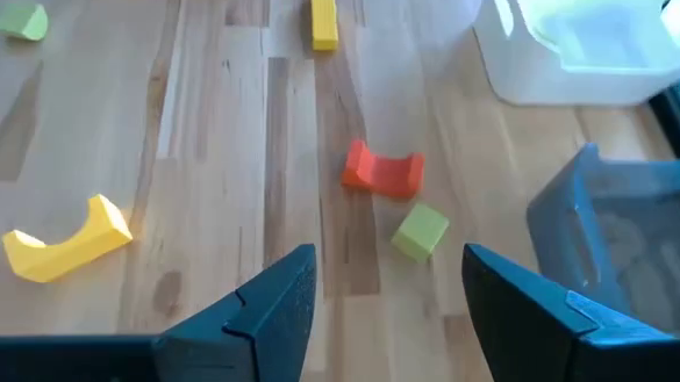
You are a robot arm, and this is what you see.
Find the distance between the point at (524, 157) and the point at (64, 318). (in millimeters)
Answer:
Approx. 390 millimeters
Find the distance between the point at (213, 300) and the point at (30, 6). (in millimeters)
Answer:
Approx. 313 millimeters
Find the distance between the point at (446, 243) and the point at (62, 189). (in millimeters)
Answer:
Approx. 302 millimeters
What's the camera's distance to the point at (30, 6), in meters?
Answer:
Approx. 0.347 meters
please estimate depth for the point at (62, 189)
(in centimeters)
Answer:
Approx. 29.3 centimeters
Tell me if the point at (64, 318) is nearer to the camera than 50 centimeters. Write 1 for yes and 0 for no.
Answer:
1
